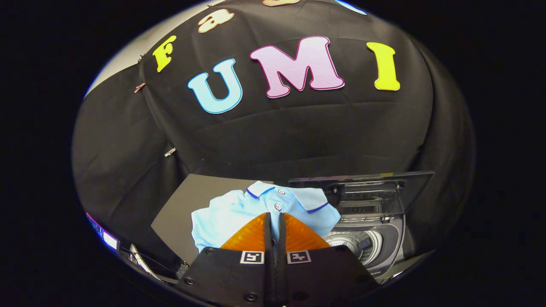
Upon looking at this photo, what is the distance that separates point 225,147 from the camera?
901mm

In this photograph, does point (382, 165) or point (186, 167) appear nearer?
point (382, 165)

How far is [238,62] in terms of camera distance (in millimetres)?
490

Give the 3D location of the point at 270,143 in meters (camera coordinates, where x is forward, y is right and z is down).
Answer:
(0.818, -0.040, -0.086)

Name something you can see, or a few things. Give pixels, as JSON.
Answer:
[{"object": "raised lid", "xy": [370, 187]}, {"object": "washing machine", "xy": [362, 238]}, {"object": "pale blue shirt", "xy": [256, 209]}]

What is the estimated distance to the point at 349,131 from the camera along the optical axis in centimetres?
65.9

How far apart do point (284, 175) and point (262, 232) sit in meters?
0.904

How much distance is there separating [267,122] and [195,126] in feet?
1.702

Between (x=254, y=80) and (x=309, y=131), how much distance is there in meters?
0.416

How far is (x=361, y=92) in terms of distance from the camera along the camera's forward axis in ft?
1.625

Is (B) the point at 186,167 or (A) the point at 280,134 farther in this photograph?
(B) the point at 186,167

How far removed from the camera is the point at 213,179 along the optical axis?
0.425 m

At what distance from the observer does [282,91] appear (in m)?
0.585

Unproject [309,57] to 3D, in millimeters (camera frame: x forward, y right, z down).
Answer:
(434, 143, -498)

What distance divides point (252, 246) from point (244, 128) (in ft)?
2.501

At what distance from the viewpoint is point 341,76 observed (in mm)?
467

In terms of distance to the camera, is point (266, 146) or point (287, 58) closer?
point (287, 58)

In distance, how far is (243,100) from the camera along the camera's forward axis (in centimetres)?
64.8
